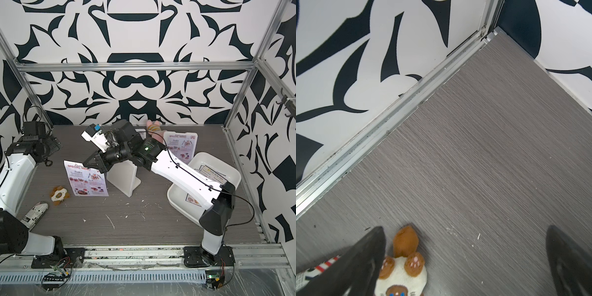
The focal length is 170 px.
how much further does the gripper need to advance to be level with the brown-and-white plush toy near (403, 269)
Answer in m. Answer in JSON.
Answer: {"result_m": 0.073}
gripper has to go left to reach the brown-and-white plush toy near (403, 269)? Answer in JSON.
Answer: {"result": true}
Is moving up or moving down in the wrist cam view what aims the gripper at the brown-and-white plush toy near (403, 269)? Answer in JSON.
Answer: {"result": "down"}
